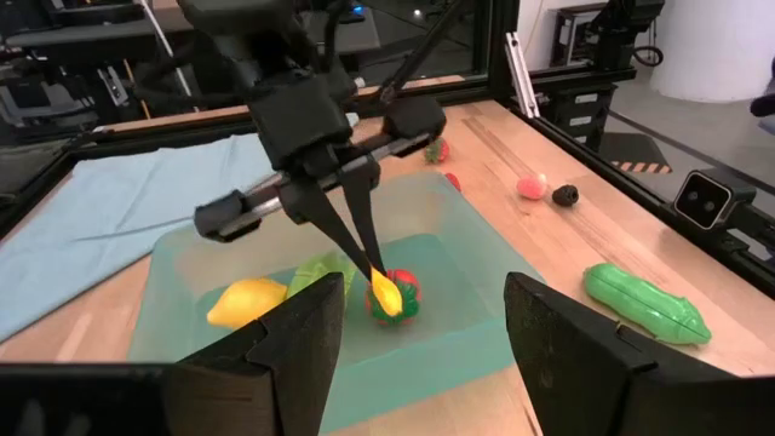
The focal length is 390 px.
- How far forward must the end effector still travel before its fingertips draw level with the lemon at column 246, row 300? Use a full sentence.
- The gripper's remaining advance to be level with the lemon at column 246, row 300 is 16 centimetres.
- I need to point straight at the lemon at column 246, row 300. How much left/right, how much up/down? Use a full sentence.
- The in-plane displacement between the gripper axis and the lemon at column 246, row 300 amounts to 12 centimetres to the left and 10 centimetres down.
